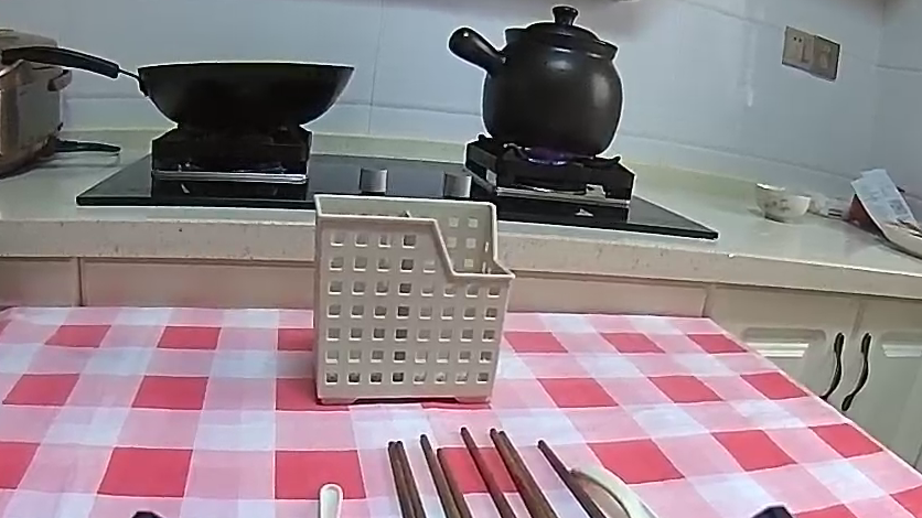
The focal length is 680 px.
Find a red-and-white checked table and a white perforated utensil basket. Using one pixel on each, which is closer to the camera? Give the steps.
Red-and-white checked table: pixel (135, 452), depth: about 41.4 cm
White perforated utensil basket: pixel (410, 314), depth: about 50.2 cm
Compare the depths: 41.4 < 50.2
Closer to the camera: red-and-white checked table
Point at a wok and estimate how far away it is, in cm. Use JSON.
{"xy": [245, 94], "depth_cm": 79.5}
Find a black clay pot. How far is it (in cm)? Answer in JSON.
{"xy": [554, 88], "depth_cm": 90.6}
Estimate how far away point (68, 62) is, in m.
0.771
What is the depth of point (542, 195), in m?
0.939
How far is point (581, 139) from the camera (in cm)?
94.2
